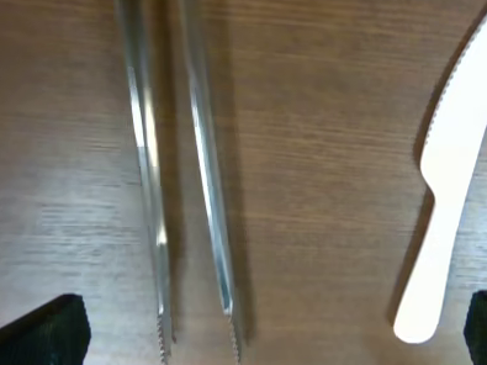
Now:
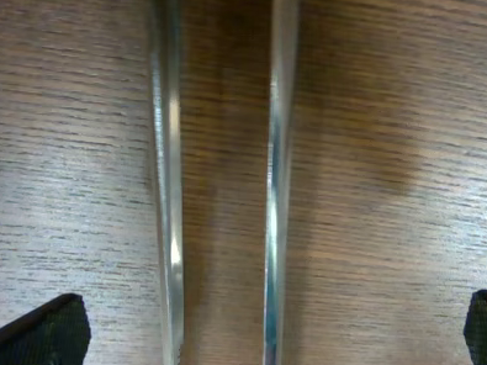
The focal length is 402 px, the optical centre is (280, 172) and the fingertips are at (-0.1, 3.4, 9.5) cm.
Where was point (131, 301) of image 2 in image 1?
[133, 257]
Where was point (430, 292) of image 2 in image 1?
[333, 240]
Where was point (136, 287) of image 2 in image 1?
[135, 246]
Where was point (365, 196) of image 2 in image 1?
[272, 171]
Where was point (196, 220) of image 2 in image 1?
[170, 194]
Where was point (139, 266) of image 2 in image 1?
[137, 230]
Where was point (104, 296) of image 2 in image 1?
[114, 254]
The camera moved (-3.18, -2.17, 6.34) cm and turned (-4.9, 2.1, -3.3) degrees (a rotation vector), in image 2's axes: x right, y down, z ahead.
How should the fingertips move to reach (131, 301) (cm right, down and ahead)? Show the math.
Same point in image 1: (133, 257)
Lens distortion: small
With the camera's turn undone = (133, 257) rotated by (4.9, -2.1, 3.3) degrees = (114, 214)
Parallax in y = 214 - 301 = -87 px
Pixels from centre = 214 - 172 = 42 px
Depth = (focal length * move down - pixels from centre * move ahead) / parallax = (402 * (-2.17) - 42 * 6.34) / (-87) = (-872.34 - 266.28) / (-87) = -1138.62 / (-87) = 13.1 cm
Right of the camera = (x - centre x) * depth / focal length = (131 - 280) * 13.1 / 402 = -4.9 cm
Down from the camera = (y - centre y) * depth / focal length = (301 - 172) * 13.1 / 402 = 4.2 cm
From the fingertips = (right, down, depth) - fingertips = (-4.9, 4.2, 13.1) - (-0.1, 3.4, 9.5) = (-4.8, 0.8, 3.6) cm
Between the fingers? no
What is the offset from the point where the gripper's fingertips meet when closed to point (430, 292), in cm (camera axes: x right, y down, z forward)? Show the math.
Same point in image 1: (333, 240)
Lens distortion: small
With the camera's turn undone = (333, 240) rotated by (4.9, -2.1, 3.3) degrees = (315, 207)
Parallax in x = 315 - 430 = -115 px
Pixels from centre = 315 - 280 = 35 px
Depth = (focal length * move right - pixels from centre * move ahead) / parallax = (402 * (-3.18) - 35 * 6.34) / (-115) = (-1278.36 - 221.9) / (-115) = -1500.26 / (-115) = 13.0 cm
Right of the camera = (x - centre x) * depth / focal length = (430 - 280) * 13.0 / 402 = 4.9 cm
Down from the camera = (y - centre y) * depth / focal length = (292 - 172) * 13.0 / 402 = 3.9 cm
From the fingertips = (right, down, depth) - fingertips = (4.9, 3.9, 13.0) - (-0.1, 3.4, 9.5) = (5.0, 0.5, 3.5) cm
Between the fingers? no
